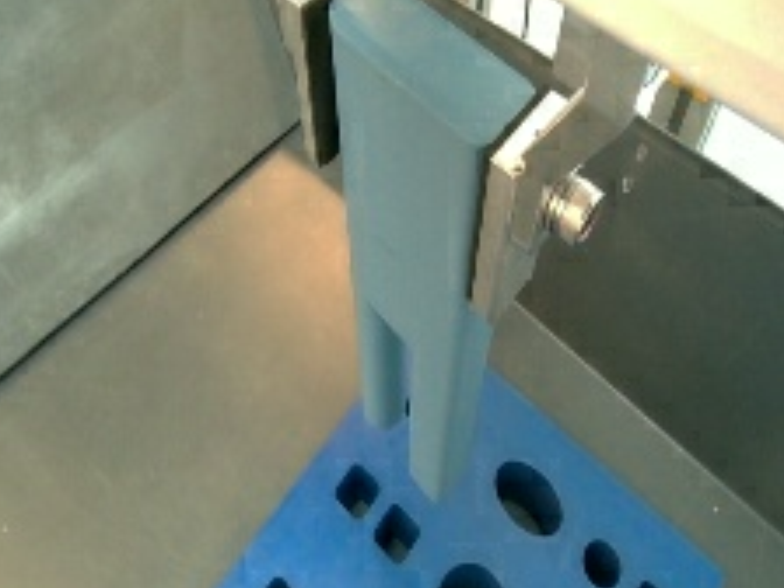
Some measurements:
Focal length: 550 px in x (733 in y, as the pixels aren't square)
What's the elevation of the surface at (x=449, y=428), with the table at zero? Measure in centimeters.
23.2
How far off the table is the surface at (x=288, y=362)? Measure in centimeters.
0.0
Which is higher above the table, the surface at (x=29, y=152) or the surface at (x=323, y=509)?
surface at (x=29, y=152)
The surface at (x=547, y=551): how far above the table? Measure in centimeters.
4.9
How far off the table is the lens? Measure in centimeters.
39.4
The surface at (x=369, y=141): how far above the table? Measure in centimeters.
30.1
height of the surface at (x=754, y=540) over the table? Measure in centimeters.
0.0
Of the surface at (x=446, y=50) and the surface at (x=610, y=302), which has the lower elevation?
surface at (x=610, y=302)
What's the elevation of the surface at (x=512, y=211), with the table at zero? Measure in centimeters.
31.3
